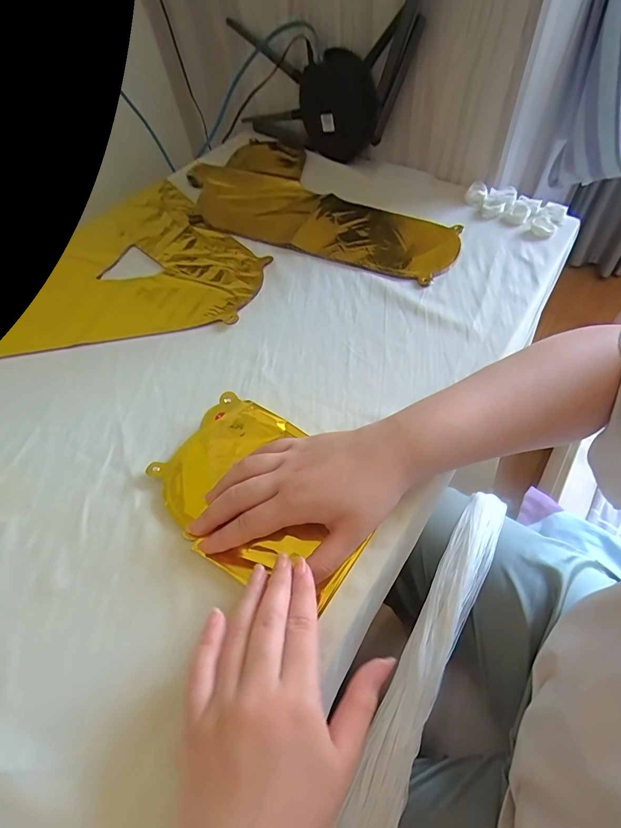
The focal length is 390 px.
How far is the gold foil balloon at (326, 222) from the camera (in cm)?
52.6
